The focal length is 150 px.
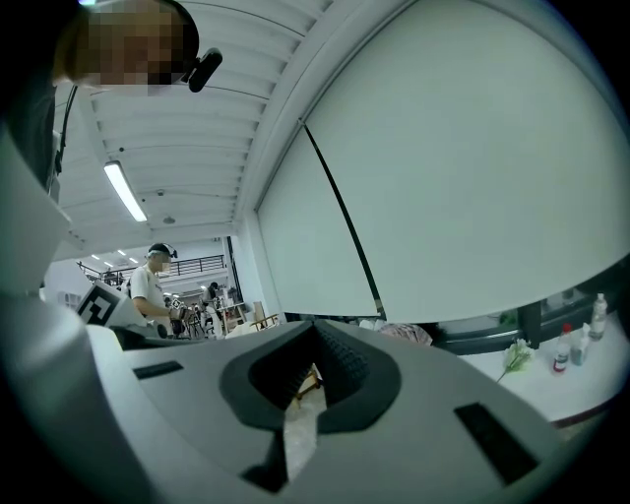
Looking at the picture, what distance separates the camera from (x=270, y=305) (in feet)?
7.415

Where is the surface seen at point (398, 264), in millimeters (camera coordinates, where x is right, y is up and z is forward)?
(475, -89, 781)

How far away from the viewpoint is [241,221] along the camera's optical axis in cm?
287.6

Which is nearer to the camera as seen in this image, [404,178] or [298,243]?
[404,178]

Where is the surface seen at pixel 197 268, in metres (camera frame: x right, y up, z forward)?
(-5.032, -0.839, 5.394)

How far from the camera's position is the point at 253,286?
8.909 ft

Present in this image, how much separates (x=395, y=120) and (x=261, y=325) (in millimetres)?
2387

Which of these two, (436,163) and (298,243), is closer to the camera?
(436,163)

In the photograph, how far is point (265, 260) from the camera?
2467 millimetres

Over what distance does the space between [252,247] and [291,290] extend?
1.114m

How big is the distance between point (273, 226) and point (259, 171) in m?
0.804

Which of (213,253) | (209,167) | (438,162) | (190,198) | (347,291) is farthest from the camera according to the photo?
(213,253)

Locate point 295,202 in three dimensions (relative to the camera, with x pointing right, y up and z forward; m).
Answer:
(-0.203, 0.498, 1.546)

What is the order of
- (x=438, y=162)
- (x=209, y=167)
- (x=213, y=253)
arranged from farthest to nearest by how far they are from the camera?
(x=213, y=253), (x=209, y=167), (x=438, y=162)

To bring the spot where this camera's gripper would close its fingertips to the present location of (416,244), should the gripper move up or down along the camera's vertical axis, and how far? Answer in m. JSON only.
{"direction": "up", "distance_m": 0.074}

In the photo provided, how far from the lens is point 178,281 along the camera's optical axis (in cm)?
493.5

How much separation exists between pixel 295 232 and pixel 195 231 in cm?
283.7

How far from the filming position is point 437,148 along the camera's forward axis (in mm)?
509

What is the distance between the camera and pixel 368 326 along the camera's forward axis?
0.918 metres

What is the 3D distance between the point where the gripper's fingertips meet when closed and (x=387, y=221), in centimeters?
84.2

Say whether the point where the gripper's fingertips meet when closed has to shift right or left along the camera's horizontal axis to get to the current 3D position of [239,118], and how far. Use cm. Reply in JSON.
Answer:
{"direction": "left", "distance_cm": 84.8}

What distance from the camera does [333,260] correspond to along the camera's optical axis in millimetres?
1198

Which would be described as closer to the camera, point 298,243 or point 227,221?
point 298,243

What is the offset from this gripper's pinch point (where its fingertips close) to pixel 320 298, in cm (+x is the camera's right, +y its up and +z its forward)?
(6.2, -43.3, 129.4)

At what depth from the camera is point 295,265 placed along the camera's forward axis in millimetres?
1708

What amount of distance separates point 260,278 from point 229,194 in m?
1.643

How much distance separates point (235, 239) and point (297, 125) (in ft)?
10.522
